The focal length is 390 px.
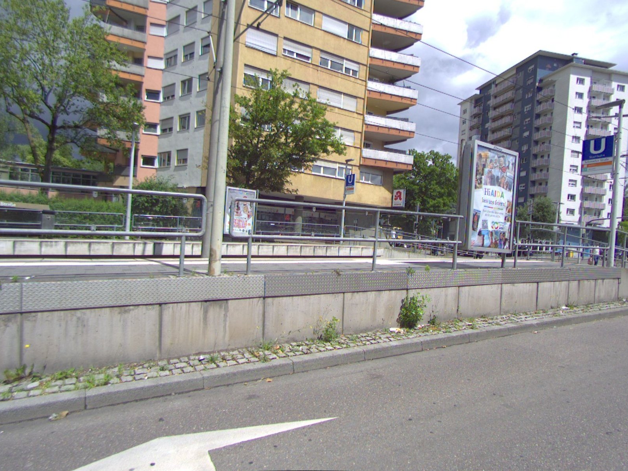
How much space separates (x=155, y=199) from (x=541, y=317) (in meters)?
21.4

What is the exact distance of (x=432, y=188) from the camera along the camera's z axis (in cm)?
4126

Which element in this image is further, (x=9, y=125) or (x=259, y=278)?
(x=9, y=125)

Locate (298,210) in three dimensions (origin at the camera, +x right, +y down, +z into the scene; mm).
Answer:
(-1262, -1943, 31337)

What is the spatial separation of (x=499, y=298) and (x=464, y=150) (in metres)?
2.71

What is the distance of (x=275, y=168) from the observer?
23.5 metres

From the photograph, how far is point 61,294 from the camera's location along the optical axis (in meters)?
3.59

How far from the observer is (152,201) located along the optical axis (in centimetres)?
2309

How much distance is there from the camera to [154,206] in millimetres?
22855

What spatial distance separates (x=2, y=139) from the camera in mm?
27448

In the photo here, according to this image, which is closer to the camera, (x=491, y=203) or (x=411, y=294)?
(x=411, y=294)

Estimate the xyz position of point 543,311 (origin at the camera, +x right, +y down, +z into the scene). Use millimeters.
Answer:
(4403, 1408, 7497)

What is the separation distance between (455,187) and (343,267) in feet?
8.54

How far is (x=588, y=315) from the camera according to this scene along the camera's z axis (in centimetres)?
786

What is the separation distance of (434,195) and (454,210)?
36089 mm

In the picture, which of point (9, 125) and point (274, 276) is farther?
point (9, 125)

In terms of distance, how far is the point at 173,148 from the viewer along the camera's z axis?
31757mm

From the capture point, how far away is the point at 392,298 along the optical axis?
5868 mm

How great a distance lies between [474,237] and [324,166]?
83.9ft

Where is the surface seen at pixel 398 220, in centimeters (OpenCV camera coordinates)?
(991, -167, 4584)

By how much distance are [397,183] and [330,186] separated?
11850 mm

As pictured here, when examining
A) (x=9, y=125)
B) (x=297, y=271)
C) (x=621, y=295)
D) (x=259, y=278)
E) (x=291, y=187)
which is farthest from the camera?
(x=9, y=125)

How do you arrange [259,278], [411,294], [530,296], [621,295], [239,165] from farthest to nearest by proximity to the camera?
[239,165] > [621,295] > [530,296] > [411,294] > [259,278]
